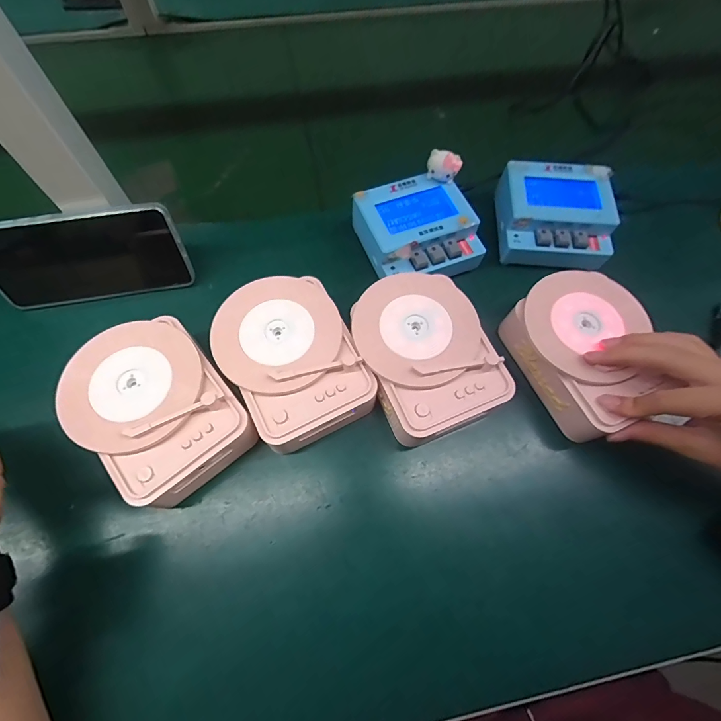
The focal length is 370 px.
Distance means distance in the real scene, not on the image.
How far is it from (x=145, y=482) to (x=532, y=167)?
443 mm

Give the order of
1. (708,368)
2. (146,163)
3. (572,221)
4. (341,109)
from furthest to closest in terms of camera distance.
(341,109)
(146,163)
(572,221)
(708,368)

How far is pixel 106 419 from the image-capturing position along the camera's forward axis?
263 millimetres

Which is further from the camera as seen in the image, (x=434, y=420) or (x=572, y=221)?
(x=572, y=221)

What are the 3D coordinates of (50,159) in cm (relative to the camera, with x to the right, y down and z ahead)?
(-22.4, -14.5, 26.9)

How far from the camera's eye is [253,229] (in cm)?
39.7

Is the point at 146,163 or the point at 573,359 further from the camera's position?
the point at 146,163

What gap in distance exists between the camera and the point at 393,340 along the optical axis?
0.968 ft

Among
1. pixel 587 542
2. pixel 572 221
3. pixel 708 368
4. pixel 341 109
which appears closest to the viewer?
pixel 708 368

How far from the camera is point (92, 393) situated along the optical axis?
0.27 meters

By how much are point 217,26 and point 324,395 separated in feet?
2.07

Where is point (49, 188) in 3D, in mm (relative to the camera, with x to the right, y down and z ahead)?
(-241, -133, 288)

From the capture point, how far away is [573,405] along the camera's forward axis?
29.2cm

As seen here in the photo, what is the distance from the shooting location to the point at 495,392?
0.29 m

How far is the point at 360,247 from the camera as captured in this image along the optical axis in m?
0.38

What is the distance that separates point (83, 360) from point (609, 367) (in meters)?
0.40

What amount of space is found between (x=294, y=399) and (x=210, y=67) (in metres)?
0.63

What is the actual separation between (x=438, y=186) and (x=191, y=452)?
1.062ft

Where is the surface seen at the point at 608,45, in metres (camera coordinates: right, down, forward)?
(0.311, -0.394, 0.464)

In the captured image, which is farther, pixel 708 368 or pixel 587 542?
pixel 587 542

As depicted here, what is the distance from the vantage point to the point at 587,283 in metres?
0.32

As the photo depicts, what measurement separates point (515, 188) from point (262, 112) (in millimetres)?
371

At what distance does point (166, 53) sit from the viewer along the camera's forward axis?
59.1 centimetres
